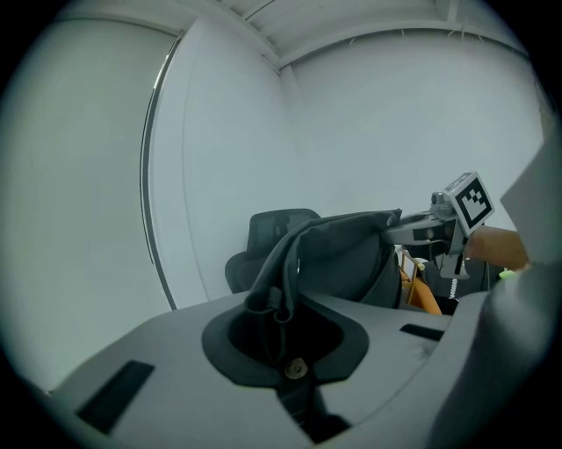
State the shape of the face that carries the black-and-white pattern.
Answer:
The patterned face is square.
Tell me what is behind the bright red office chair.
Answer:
The chair is black, with a pale wall behind it.
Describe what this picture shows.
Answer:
A wide-angle view shows a dark fabric bag on a pale surface, with a black chair behind it, a gripper-like device carrying a black-and-white marker at the right, and plain pale walls.
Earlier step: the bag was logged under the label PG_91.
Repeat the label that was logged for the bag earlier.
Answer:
The bag was logged under the label PG_91.
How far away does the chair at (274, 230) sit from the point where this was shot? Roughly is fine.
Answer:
The camera is 58 centimetres from the chair at (274, 230).
